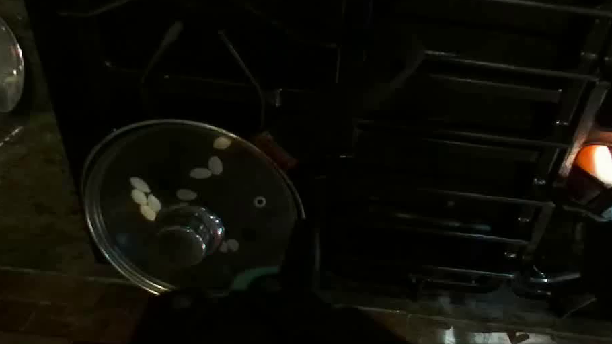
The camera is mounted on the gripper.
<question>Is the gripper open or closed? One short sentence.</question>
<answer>It's too dark at the bottom edge to tell whether the gripper is open or closed.</answer>
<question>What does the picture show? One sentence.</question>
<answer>A dimly lit stovetop with dark grates, a round pan under a clear lid with pale oval pieces visible, and a bright orange glow at the right edge.</answer>
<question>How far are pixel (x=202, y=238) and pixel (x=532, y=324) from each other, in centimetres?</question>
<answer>46.1 cm</answer>
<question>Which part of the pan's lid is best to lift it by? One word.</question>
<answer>Knob</answer>
